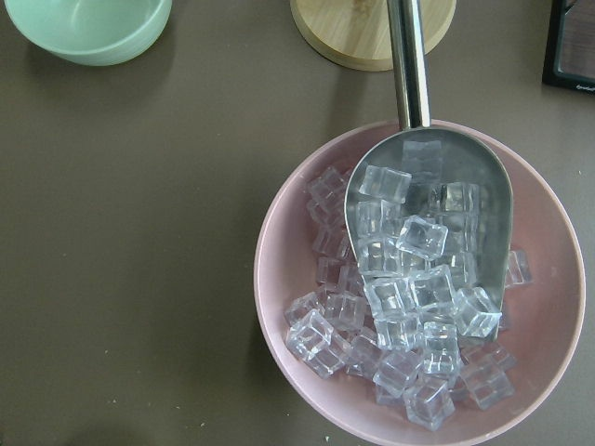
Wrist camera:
**The spot at (x=408, y=120) and the spot at (x=294, y=236): which is further from the camera?
Options: the spot at (x=408, y=120) | the spot at (x=294, y=236)**
the spot at (x=294, y=236)

**how far is the spot at (x=49, y=284) from the spot at (x=537, y=18) in real life
Options: 38.9 inches | 9.6 inches | 19.4 inches | 78.3 inches**
19.4 inches

**depth of the spot at (x=49, y=284)
Options: 38.7 inches | 23.4 inches | 64.0 inches | 14.2 inches**
14.2 inches

